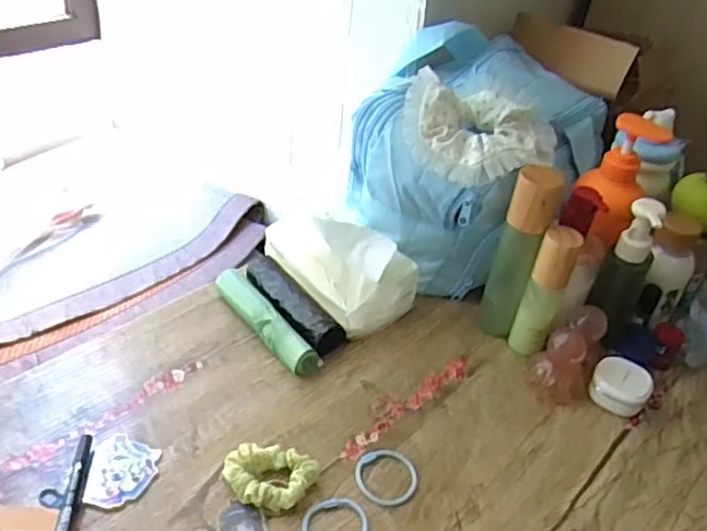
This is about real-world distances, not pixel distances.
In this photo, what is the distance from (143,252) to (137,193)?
12.1 centimetres

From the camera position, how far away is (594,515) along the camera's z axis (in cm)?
51.5

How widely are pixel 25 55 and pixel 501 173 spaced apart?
3.059 ft

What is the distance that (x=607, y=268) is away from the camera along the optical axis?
63.6 cm

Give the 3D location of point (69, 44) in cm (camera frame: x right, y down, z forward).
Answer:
(-50.2, -39.1, 119.4)

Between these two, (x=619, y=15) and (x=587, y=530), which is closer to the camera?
(x=587, y=530)

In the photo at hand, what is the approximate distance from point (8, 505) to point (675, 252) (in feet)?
2.054

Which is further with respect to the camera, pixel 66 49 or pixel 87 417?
pixel 66 49

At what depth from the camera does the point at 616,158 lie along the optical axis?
0.645 meters

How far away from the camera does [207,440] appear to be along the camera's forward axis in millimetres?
533

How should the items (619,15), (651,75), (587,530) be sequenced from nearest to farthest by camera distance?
1. (587,530)
2. (651,75)
3. (619,15)

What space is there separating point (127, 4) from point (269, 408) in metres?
0.935

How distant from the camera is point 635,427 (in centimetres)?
58.9

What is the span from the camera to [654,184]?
68.2cm

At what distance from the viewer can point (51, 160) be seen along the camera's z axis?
1.234 meters

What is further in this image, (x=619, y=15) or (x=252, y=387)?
(x=619, y=15)

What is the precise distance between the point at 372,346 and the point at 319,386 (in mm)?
73

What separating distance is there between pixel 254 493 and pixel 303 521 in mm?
43

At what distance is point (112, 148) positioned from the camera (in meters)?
1.290

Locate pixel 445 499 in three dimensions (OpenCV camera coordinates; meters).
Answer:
(0.072, 0.185, 0.513)

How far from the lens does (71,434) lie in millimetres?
527

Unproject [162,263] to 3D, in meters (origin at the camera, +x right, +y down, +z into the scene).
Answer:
(-0.290, -0.002, 1.010)

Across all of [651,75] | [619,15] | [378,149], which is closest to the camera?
[378,149]
